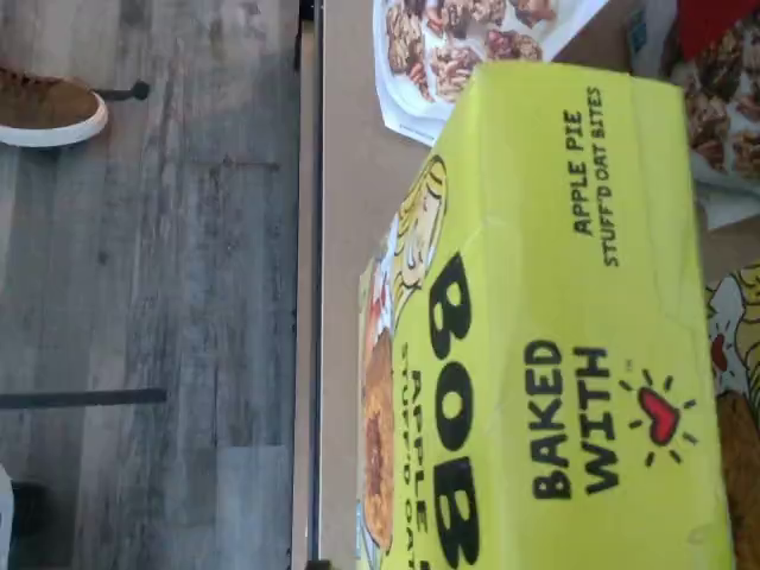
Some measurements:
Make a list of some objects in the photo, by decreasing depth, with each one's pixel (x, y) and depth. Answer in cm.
1. brown shoe: [35, 111]; 99.5 cm
2. white snack bag: [721, 86]; 28.4 cm
3. white snack bag: [426, 52]; 27.3 cm
4. yellow-green snack box: [536, 392]; 13.3 cm

